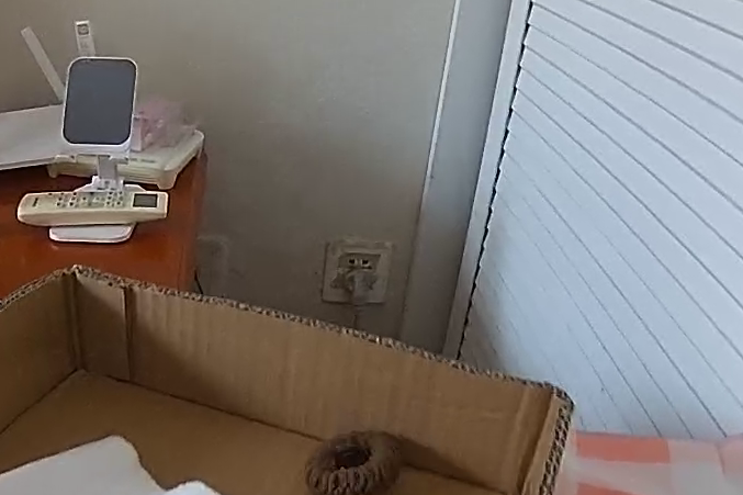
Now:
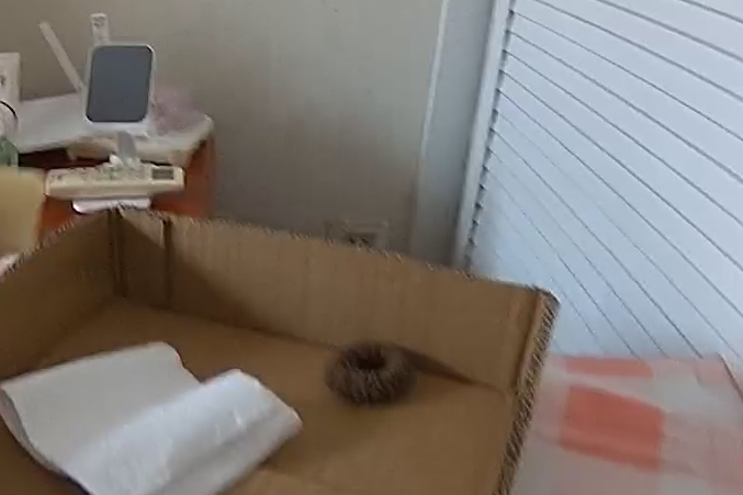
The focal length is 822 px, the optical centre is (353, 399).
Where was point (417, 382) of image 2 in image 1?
[409, 481]
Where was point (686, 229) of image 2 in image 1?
[714, 289]
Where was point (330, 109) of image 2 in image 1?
[331, 123]
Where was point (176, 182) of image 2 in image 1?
[159, 210]
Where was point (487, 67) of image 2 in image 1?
[500, 83]
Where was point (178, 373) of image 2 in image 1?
[134, 478]
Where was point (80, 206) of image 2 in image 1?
[56, 235]
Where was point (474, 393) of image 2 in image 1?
out of view
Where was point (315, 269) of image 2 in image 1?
[295, 351]
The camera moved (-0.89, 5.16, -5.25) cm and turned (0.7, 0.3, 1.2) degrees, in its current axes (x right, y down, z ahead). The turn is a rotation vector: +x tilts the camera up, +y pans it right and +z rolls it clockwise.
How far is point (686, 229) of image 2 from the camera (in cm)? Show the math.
In image 1: (714, 289)
Lens distortion: too large to triangulate
Depth: about 54.4 cm
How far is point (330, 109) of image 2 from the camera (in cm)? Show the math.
In image 1: (331, 123)
Lens distortion: too large to triangulate
Depth: about 98.8 cm
